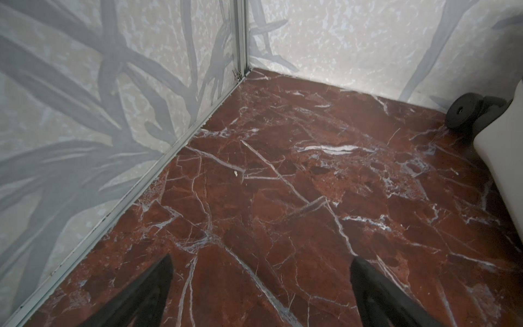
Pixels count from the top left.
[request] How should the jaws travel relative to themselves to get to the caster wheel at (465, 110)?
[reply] 35 centimeters to the right, 2 centimeters up, 24 centimeters forward
